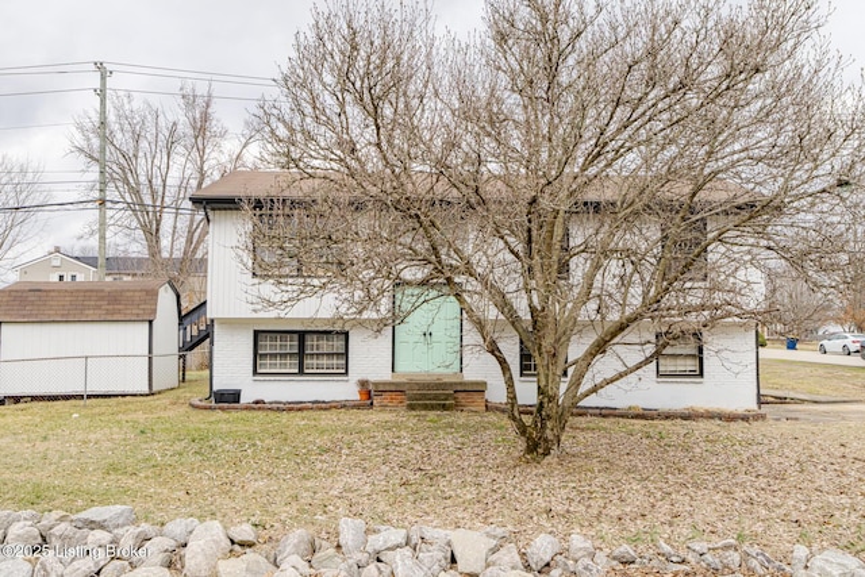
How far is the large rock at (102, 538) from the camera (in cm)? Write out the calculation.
Edge pixels: (85, 539), (115, 539)
Real size ≈ 27.1 cm
Size in the image = 115 - 85 = 30 px
Focal length ≈ 600 px
Distance from the camera = focal length × real size / size in the image = 600 × 27.1 / 30 = 542.0 cm
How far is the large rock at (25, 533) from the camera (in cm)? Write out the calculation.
Edge pixels: (4, 537), (42, 539)
Real size ≈ 34.6 cm
Size in the image = √((42 - 4)² + (539 - 537)²) = 38 px
Distance from the camera = focal length × real size / size in the image = 600 × 34.6 / 38 = 546.3 cm
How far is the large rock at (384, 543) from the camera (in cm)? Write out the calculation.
Edge pixels: (366, 547), (408, 534)
Real size ≈ 39.4 cm
Size in the image = √((408 - 366)² + (547 - 534)²) = 44 px
Distance from the camera = focal length × real size / size in the image = 600 × 39.4 / 44 = 537.3 cm
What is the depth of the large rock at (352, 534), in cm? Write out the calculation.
Edge pixels: (351, 517), (351, 556)
Real size ≈ 35.3 cm
Size in the image = 556 - 517 = 39 px
Distance from the camera = focal length × real size / size in the image = 600 × 35.3 / 39 = 543.1 cm
